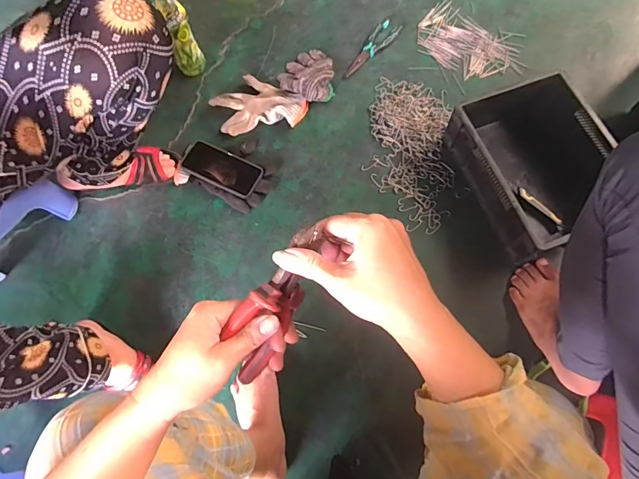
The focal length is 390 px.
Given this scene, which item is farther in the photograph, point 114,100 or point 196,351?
point 114,100

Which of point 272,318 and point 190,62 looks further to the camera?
point 190,62

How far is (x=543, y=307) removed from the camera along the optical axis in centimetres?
73.2

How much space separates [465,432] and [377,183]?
0.660 m

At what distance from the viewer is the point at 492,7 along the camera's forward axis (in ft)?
3.396

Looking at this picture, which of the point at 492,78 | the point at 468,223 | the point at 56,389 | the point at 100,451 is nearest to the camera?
the point at 100,451

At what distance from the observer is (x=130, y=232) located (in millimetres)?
849

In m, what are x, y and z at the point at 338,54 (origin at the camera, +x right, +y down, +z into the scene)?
(0.048, -0.467, 0.990)

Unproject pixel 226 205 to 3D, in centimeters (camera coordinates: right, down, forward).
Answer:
(-20.2, -7.4, 85.7)

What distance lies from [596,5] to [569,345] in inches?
36.42

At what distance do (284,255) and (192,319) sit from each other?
9.1 centimetres

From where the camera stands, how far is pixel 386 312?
27.7cm

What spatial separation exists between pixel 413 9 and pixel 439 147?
1.374 ft

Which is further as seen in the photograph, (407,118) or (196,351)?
(407,118)

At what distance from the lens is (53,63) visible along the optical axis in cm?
54.5

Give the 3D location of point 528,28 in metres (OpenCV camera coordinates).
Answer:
(0.533, -0.539, 1.002)

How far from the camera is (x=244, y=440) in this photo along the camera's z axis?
22.25 inches

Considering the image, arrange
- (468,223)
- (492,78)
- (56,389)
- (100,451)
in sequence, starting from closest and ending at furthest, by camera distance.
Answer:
(100,451) → (56,389) → (468,223) → (492,78)

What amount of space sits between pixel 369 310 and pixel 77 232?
802 millimetres

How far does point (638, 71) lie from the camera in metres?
0.962

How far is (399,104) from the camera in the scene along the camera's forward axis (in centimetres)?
91.2

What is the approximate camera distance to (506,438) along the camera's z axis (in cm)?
25.6

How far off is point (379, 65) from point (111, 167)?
65.9cm
